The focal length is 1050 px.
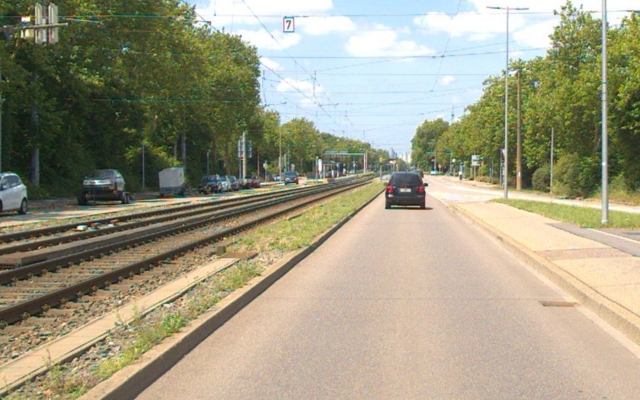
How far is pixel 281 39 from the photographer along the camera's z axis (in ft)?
98.6

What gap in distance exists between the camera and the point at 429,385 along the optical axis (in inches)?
301

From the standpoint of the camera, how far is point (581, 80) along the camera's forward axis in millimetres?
71047

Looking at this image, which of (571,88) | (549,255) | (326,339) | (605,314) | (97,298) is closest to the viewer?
(326,339)

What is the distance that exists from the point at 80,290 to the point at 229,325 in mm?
3854

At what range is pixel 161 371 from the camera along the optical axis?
316 inches

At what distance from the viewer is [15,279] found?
15727mm

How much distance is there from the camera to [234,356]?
8912mm

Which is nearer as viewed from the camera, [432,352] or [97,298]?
[432,352]

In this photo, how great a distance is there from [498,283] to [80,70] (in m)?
57.4

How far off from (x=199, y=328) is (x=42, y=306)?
11.4ft

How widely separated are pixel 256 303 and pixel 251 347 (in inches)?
120

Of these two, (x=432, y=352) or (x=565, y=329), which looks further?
(x=565, y=329)

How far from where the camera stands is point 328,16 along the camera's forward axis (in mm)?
29812

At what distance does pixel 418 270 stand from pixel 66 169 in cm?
5770

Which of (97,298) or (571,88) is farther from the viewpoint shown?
(571,88)

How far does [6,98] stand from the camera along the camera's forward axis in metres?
61.1

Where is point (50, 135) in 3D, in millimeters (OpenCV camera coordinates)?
(-15877, -3675, 64593)

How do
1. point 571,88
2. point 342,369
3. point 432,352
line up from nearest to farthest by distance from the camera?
point 342,369 → point 432,352 → point 571,88

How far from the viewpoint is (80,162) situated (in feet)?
244

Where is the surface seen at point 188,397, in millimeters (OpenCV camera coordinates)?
(-862, 1253, 7186)

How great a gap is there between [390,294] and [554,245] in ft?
24.7

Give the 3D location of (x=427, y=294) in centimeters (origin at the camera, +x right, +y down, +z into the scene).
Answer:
(136, 114, 1326)
